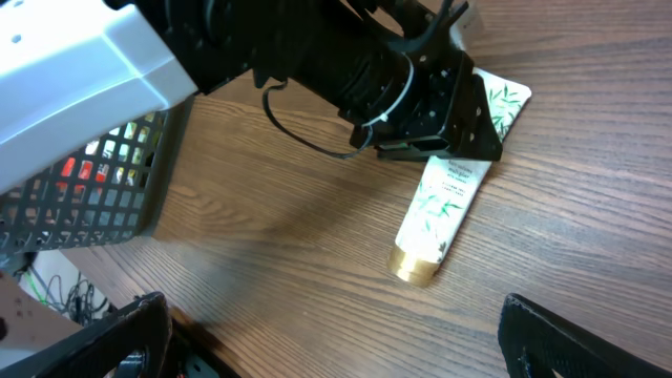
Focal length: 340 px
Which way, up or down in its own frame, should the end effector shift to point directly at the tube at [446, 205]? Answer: down
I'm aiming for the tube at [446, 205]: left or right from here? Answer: right
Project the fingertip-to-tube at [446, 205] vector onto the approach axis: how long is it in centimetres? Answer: 21.8
